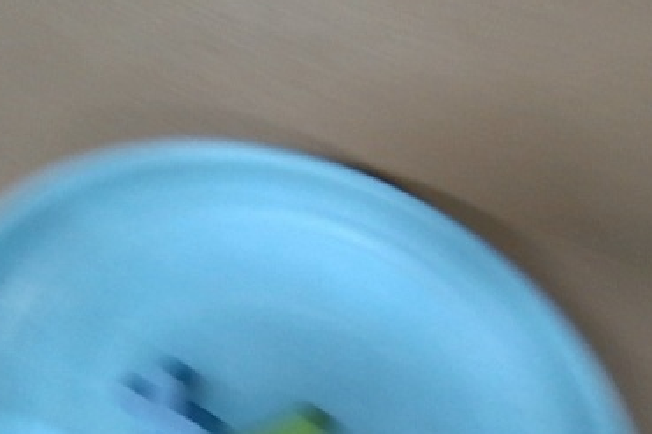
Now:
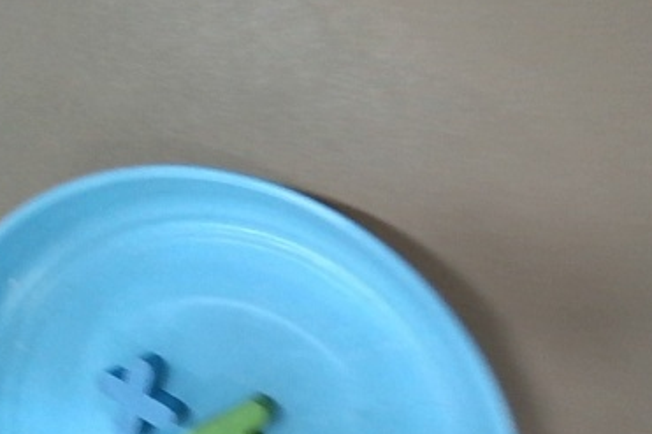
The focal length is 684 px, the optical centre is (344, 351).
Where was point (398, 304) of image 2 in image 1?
[486, 302]
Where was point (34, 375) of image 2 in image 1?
[38, 391]
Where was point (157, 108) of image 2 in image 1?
[167, 60]
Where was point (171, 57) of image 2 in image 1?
out of view
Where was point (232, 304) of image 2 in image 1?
[275, 303]
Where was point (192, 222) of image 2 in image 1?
[222, 206]
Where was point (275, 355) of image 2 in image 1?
[329, 362]
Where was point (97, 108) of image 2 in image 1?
[91, 62]
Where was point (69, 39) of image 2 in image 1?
out of view
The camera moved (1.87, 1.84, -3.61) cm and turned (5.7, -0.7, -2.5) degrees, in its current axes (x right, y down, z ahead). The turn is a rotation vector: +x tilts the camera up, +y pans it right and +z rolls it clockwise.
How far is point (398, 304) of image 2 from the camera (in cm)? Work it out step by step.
Same point in image 1: (486, 302)
Lens distortion: small
Without the rotation = (486, 302) rotated by (-5.7, 0.7, 2.5) degrees = (495, 377)
Disparity in x = 495 - 398 = 97 px
Pixels from centre = 495 - 344 = 151 px
Depth = (focal length · move right - pixels from centre · move ahead) / disparity = (684 · 1.87 - 151 · (-3.61)) / 97 = (1279.08 - (-545.11)) / 97 = 1824.19 / 97 = 18.8 cm
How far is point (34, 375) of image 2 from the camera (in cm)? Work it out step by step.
Same point in image 1: (38, 391)
Lens distortion: small
Without the rotation = (38, 391) rotated by (-5.7, 0.7, 2.5) degrees = (42, 446)
Disparity in y = 446 - 375 = 71 px
Pixels from centre = 446 - 351 = 95 px
Depth = (focal length · move down - pixels from centre · move ahead) / disparity = (684 · 1.84 - 95 · (-3.61)) / 71 = (1258.56 - (-342.95)) / 71 = 1601.51 / 71 = 22.6 cm
